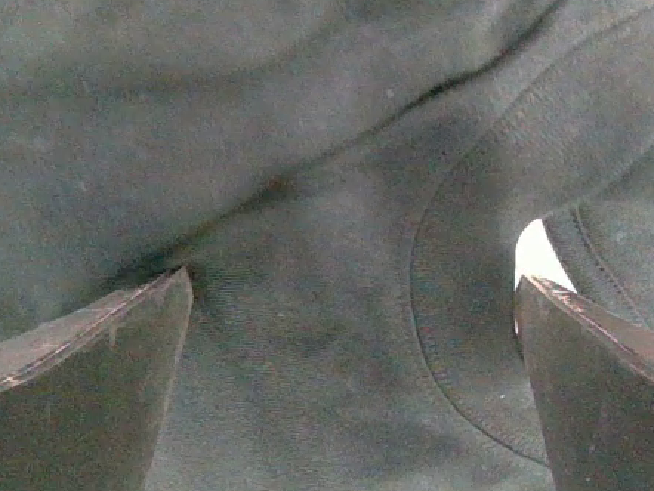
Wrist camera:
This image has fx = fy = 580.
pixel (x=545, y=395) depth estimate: 126 mm
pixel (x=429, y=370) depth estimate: 155 mm
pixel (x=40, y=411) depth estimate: 86 mm
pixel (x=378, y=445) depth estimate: 164 mm
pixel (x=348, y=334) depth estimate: 153 mm
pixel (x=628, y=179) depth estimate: 143 mm
